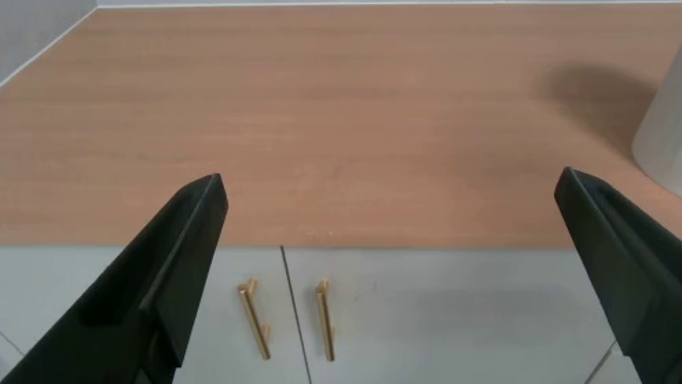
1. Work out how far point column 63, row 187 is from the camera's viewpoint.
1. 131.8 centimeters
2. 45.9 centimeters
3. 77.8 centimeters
2
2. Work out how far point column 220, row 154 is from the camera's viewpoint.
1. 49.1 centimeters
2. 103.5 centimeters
1
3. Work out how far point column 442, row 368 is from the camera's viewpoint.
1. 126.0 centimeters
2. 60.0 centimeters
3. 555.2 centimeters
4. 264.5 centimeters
2
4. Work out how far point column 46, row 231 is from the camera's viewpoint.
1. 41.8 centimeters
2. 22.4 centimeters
1
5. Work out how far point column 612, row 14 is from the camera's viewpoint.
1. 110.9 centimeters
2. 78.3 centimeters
2
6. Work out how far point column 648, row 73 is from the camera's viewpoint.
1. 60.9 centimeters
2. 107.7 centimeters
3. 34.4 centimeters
1
